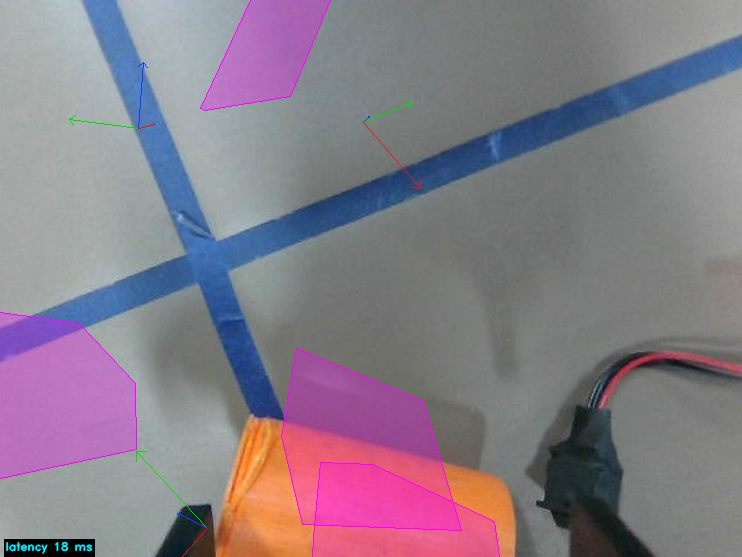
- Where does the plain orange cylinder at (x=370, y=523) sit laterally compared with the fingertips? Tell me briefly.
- 0.004 m left, more or less.
